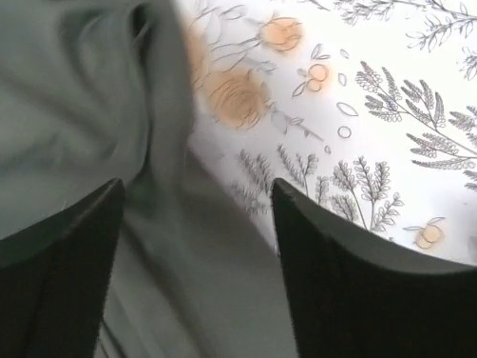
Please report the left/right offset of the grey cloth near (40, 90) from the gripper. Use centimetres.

left by 8.3 centimetres

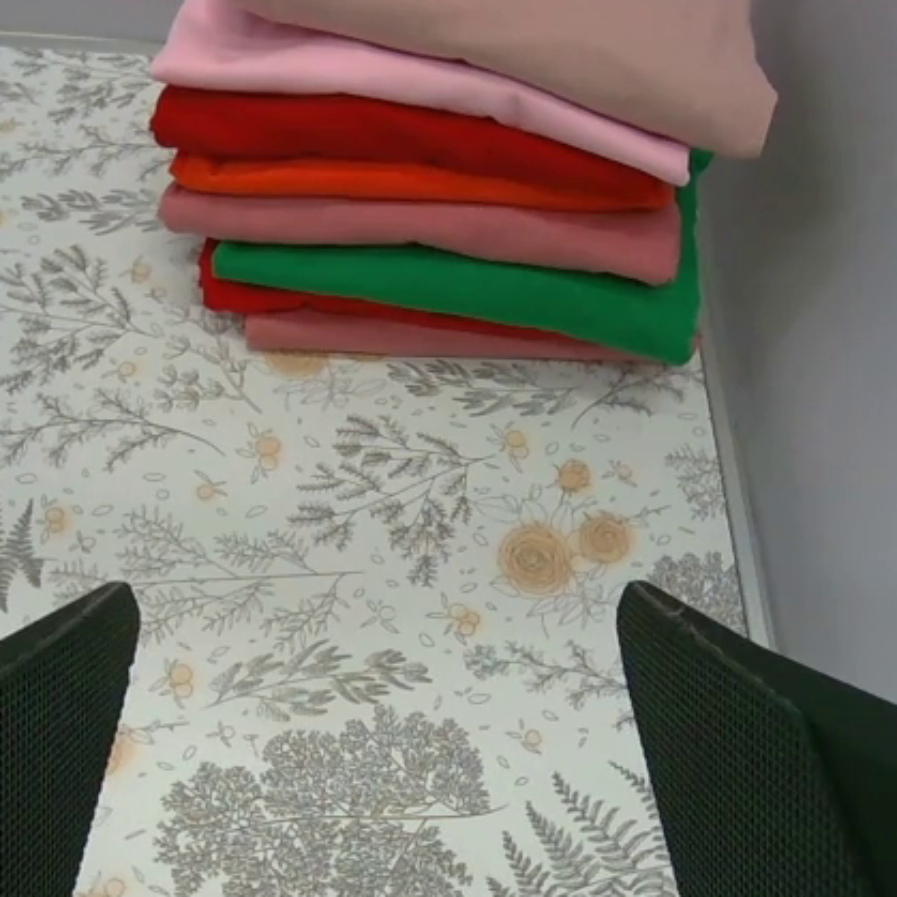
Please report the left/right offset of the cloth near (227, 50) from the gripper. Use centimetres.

left by 7.2 centimetres

